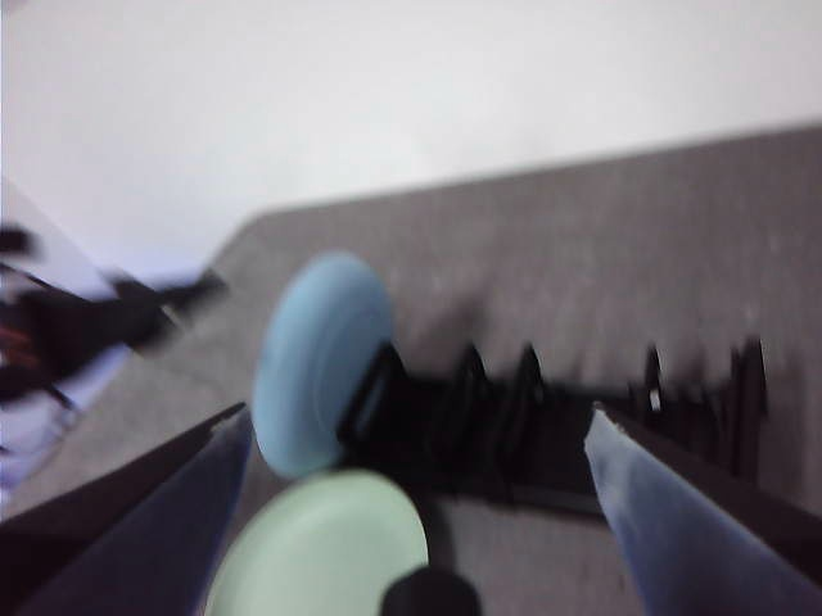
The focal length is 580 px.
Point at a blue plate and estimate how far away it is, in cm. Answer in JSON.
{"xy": [321, 359], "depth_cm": 45.0}
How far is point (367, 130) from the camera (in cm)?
85.9
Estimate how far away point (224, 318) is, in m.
0.860
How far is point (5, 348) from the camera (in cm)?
35.1
